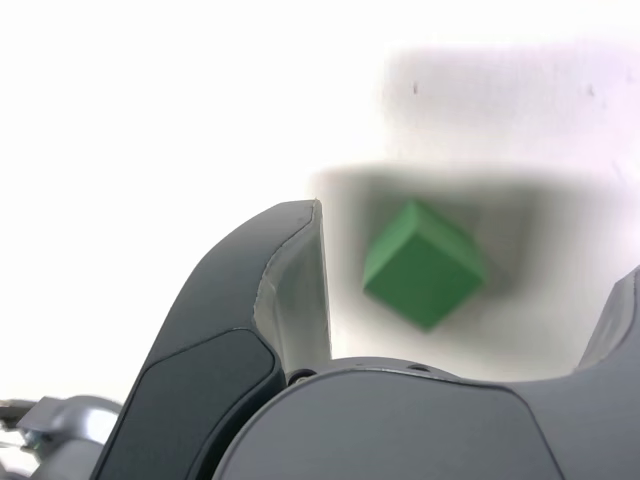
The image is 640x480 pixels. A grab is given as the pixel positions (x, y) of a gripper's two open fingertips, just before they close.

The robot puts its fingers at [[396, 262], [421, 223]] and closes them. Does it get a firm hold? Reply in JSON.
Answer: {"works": false, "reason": "too_narrow"}

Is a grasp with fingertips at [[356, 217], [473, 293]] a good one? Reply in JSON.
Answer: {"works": true}

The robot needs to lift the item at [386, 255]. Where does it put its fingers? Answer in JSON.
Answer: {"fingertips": [[360, 296], [507, 209]]}

